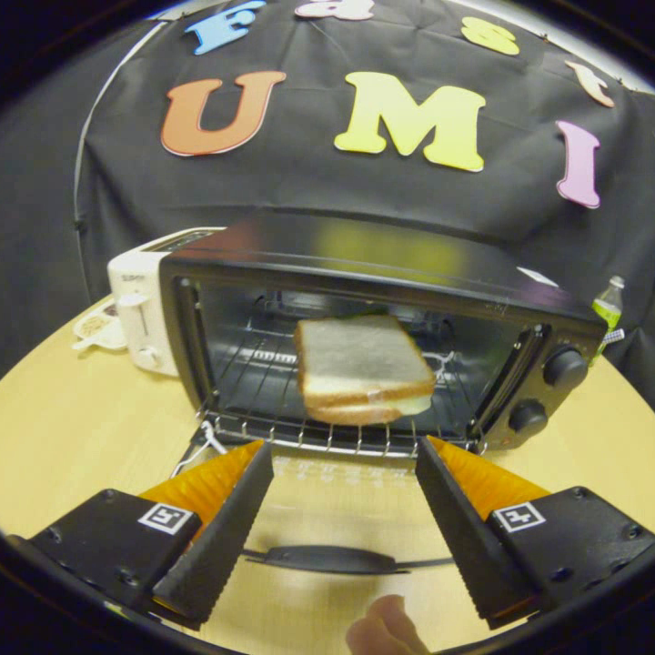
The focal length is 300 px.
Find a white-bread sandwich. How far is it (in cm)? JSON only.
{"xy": [361, 368], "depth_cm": 21.3}
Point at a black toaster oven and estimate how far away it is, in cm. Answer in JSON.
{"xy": [386, 300], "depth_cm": 16.1}
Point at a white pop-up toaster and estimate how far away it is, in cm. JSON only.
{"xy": [144, 314], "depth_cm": 25.2}
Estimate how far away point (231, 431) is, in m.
0.21
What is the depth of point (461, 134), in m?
0.48
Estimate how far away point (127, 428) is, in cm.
22.4
